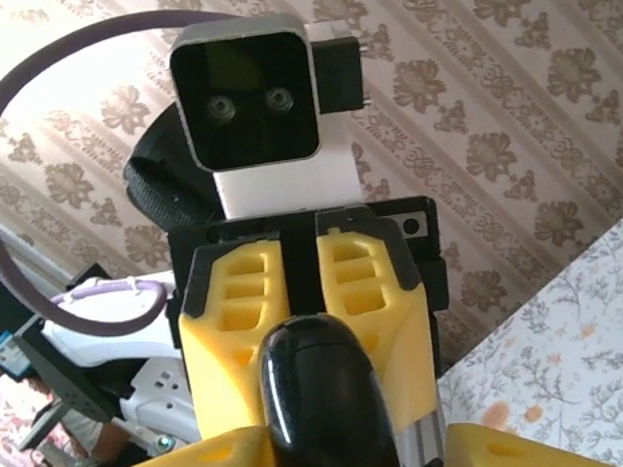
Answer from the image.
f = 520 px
Tell me the distance from the camera to pixel column 198, row 464. Measure in centimeters. Looks like 7.6cm.
What's the range from the camera to pixel column 283, row 124 (centimeters)? Around 16.8cm.
need distance pixel column 283, row 124 to pixel column 450, row 326
Measure in centimeters. ~66.0cm
What is the distance between the camera and pixel column 450, row 326 (centimeters)? 76.6cm or so.
I need to know which of pixel column 400, row 92 and pixel column 311, row 320 is farther from the camera. Pixel column 400, row 92 is farther.
Could you estimate how far pixel column 367, row 124 is from the camera (centimeters)? 69.1cm.
I'm wondering how far pixel column 346, row 419 is from pixel column 198, row 464. Measure in centimeters. Approximately 2.2cm.
